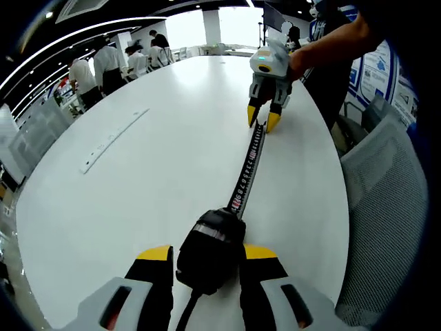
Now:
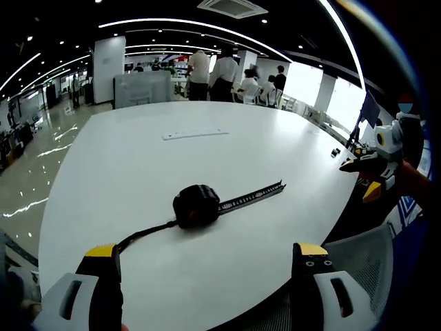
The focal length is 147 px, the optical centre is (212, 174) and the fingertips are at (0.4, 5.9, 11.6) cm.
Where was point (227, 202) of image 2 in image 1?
[232, 198]
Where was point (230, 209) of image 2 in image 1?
[243, 202]
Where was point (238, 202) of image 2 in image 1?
[243, 184]
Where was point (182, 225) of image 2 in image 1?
[212, 290]
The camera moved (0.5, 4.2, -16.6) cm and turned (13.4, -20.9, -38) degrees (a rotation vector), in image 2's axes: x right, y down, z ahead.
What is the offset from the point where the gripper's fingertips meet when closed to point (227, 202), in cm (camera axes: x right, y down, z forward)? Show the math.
In image 1: (232, 198)
Lens distortion: small
Without the rotation = (232, 198) rotated by (-13.4, 20.9, 38) degrees = (256, 266)
Parallax in y = 266 - 202 = 64 px
Pixels from centre = 266 - 174 = 92 px
Depth = (focal length · move down - pixels from centre · move ahead) / parallax = (147 · 4.2 - 92 · (-16.6)) / 64 = (617.4 - (-1527.2)) / 64 = 2144.6 / 64 = 33.5 cm
Right of the camera ≈ 3.3 cm
Down from the camera ≈ 6.6 cm
From the fingertips = (right, down, depth) - fingertips = (3.3, 6.6, 33.5) - (0.4, 5.9, 11.6) = (2.9, 0.7, 21.9) cm
Would the fingertips close on that exact spot? no
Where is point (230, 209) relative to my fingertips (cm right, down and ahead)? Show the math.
In image 1: (243, 202)
Lens distortion: small
Without the rotation = (243, 202) rotated by (-13.4, 20.9, 38) degrees = (264, 281)
Parallax in y = 281 - 209 = 72 px
Pixels from centre = 281 - 174 = 107 px
Depth = (focal length · move down - pixels from centre · move ahead) / parallax = (147 · 4.2 - 107 · (-16.6)) / 72 = (617.4 - (-1776.2)) / 72 = 2393.6 / 72 = 33.2 cm
Right of the camera ≈ 4.1 cm
Down from the camera ≈ 8.2 cm
From the fingertips = (right, down, depth) - fingertips = (4.1, 8.2, 33.2) - (0.4, 5.9, 11.6) = (3.7, 2.3, 21.6) cm
Would the fingertips close on that exact spot? no
